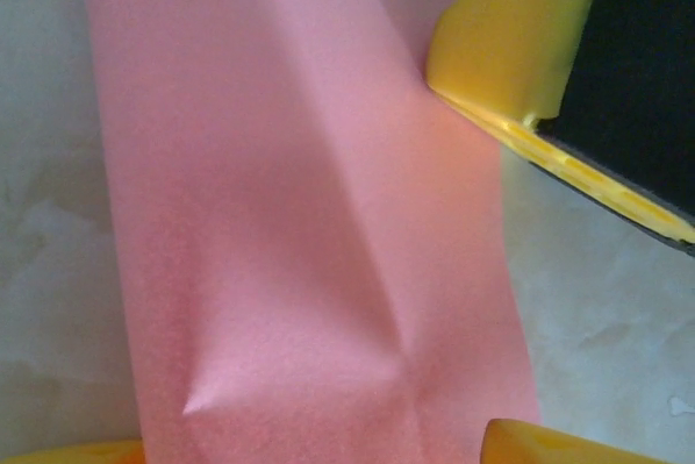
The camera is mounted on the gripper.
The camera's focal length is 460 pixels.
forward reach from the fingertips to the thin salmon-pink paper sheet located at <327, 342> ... 1 cm
